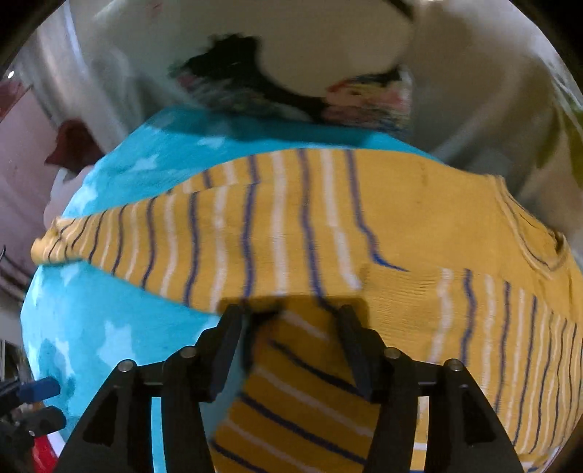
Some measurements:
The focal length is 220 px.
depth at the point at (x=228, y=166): 6.2 in.
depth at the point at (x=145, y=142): 8.9 in.
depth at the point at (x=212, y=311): 5.0 in.
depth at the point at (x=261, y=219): 5.3 in.
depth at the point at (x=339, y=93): 5.9 in.
